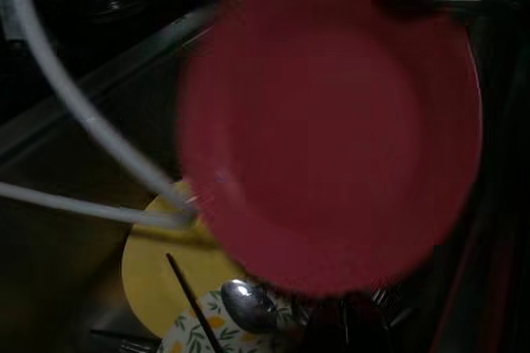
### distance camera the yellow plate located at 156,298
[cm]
Approx. 39.9 centimetres

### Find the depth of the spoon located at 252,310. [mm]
Approx. 382 millimetres

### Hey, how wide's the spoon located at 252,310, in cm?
Approx. 3.8 centimetres

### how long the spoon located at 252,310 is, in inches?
Approx. 2.6 inches

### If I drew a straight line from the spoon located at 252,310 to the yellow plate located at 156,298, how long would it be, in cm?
Approx. 10.1 centimetres

